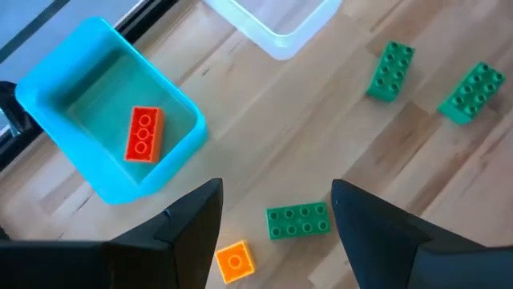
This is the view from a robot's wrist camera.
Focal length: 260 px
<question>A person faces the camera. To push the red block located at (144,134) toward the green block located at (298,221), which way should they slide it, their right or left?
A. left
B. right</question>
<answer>A</answer>
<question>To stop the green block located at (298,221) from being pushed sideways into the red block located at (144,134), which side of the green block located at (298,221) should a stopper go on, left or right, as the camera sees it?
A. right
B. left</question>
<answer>B</answer>
